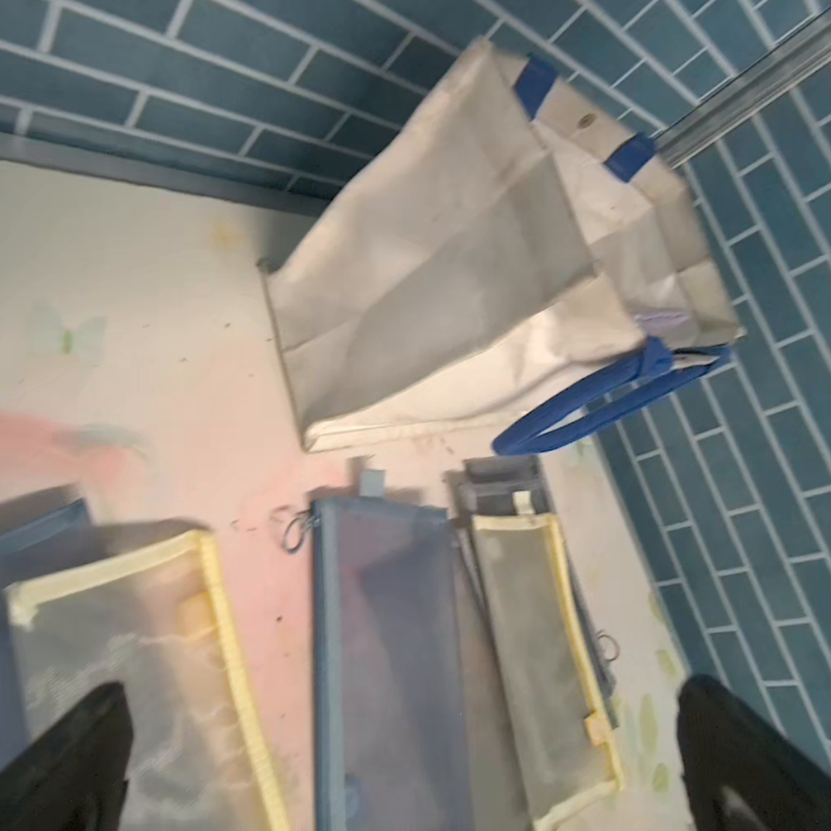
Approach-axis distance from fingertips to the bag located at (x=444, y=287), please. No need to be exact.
Roughly 0.27 m ahead of the tips.
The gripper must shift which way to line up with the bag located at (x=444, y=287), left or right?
Right, judging by the image.
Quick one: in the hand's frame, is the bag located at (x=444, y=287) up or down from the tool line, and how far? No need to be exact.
Move the gripper 0.03 m down.
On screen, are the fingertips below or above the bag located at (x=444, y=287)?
The fingertips appear below the bag located at (x=444, y=287) in the image.
